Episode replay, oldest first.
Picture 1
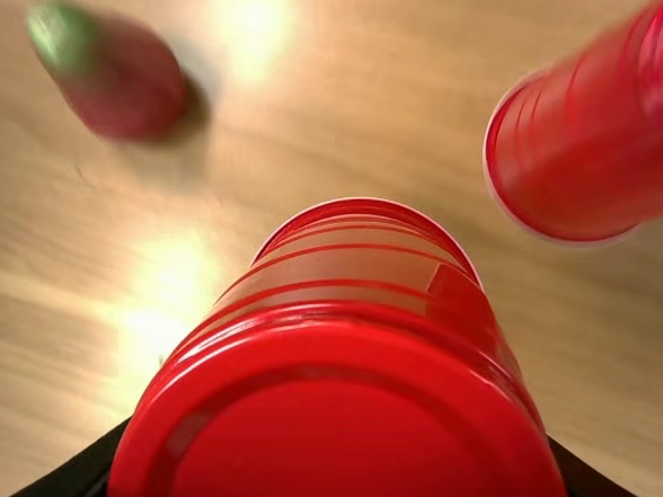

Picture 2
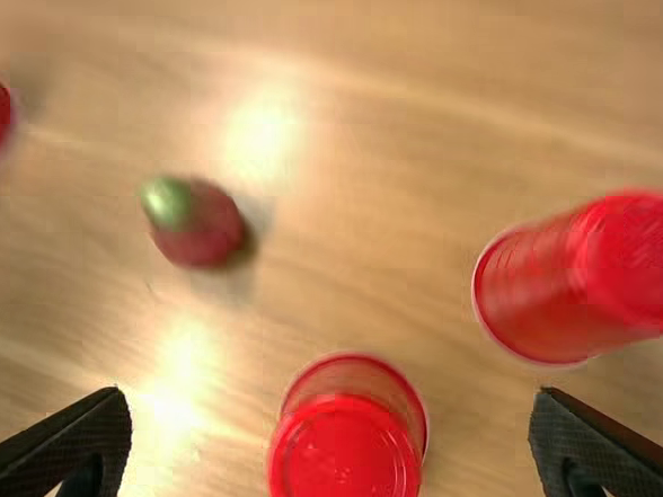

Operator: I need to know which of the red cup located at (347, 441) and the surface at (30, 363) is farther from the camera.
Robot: The surface at (30, 363)
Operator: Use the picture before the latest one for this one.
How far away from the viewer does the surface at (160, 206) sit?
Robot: 25.0 centimeters
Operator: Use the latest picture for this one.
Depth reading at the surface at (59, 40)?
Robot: 37.9 centimeters
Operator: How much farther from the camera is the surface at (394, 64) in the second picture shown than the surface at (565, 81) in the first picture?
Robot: 17.1 centimeters
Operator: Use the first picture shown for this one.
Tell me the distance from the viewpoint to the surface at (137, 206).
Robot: 25.1 centimeters
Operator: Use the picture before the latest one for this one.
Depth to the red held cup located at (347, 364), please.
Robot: 5.5 centimeters
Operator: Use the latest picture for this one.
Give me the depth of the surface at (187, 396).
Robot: 29.8 centimeters
